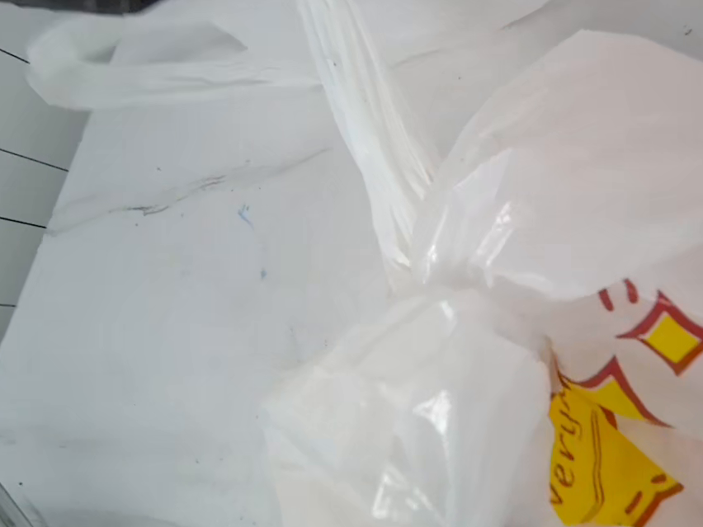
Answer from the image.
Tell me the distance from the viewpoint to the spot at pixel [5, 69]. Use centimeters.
I'd estimate 59.0 centimeters.
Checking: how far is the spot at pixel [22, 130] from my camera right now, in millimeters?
Somewhere near 617 millimeters.
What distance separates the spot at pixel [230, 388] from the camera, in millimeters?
About 414 millimeters.
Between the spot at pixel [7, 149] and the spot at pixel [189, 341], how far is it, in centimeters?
approx 30.2 centimeters
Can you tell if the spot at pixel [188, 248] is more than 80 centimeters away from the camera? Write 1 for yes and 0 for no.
0
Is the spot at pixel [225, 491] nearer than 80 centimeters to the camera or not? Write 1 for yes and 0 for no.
1
